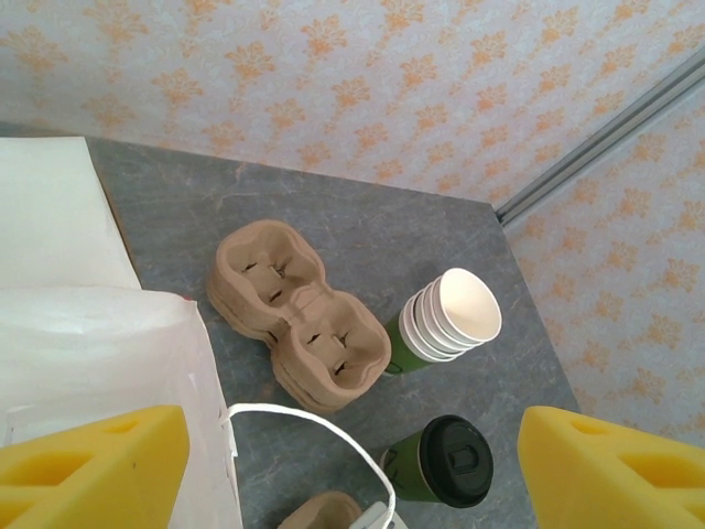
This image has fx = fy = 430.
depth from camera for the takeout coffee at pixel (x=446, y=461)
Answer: Roughly 41.7 centimetres
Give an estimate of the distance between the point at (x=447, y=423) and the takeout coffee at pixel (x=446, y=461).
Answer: Roughly 4.1 centimetres
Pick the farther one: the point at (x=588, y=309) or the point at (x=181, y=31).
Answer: The point at (x=588, y=309)
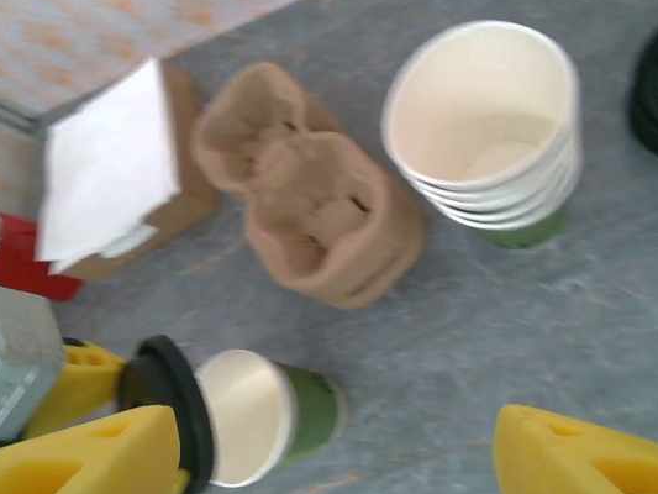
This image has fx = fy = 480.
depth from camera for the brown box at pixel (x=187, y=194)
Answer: Roughly 49.9 centimetres
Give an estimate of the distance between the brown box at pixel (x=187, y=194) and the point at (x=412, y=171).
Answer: Roughly 32.4 centimetres
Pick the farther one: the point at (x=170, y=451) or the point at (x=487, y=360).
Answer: The point at (x=487, y=360)
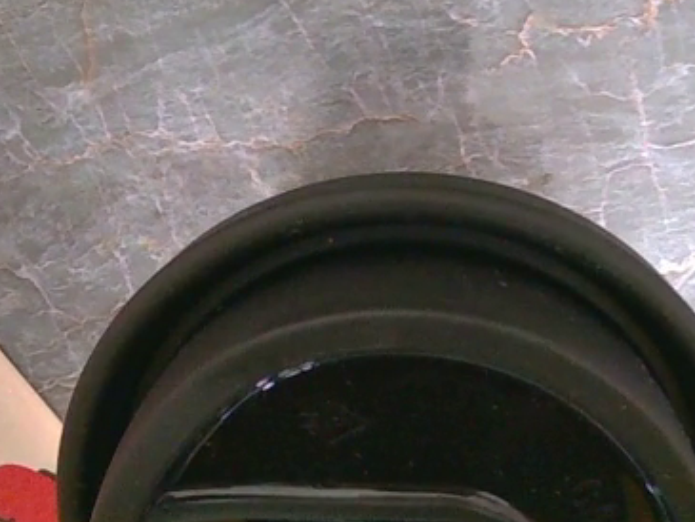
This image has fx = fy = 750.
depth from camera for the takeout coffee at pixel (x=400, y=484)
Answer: Roughly 7.8 centimetres
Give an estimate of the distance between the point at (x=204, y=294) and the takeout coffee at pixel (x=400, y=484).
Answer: Roughly 3.2 centimetres
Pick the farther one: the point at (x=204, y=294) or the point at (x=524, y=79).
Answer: The point at (x=524, y=79)
